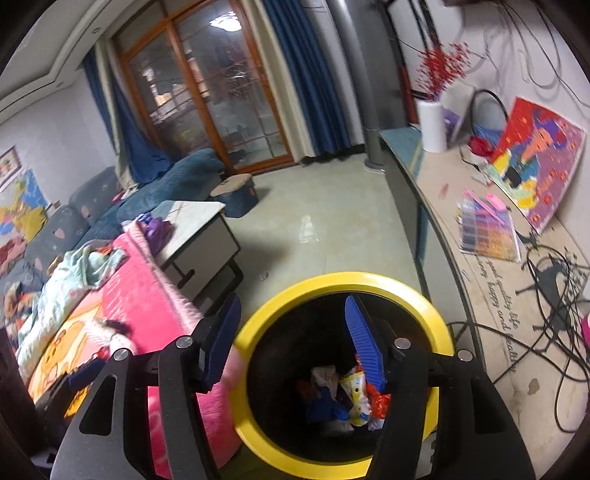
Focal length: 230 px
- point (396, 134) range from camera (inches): 36.1
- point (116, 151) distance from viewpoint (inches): 73.0
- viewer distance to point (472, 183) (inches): 19.1
